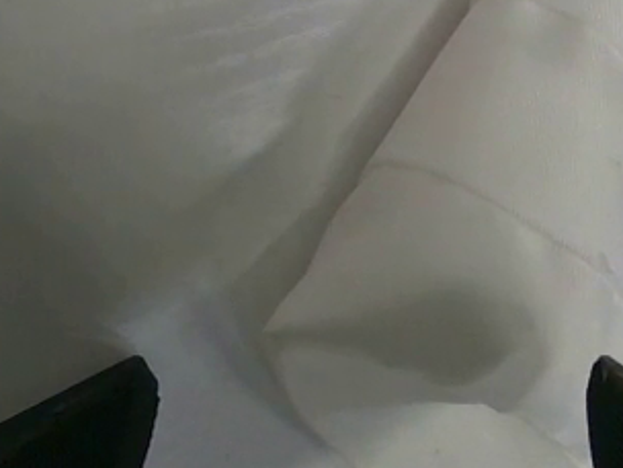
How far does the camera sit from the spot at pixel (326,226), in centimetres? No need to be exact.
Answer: 17 centimetres.
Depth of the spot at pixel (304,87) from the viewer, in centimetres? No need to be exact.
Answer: 15 centimetres.
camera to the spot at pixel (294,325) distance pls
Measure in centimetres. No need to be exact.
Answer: 16 centimetres.
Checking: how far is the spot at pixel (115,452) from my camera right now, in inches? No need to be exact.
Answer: 5 inches.
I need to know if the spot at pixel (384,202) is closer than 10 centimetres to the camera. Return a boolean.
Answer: False
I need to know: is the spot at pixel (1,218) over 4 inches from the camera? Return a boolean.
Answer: True
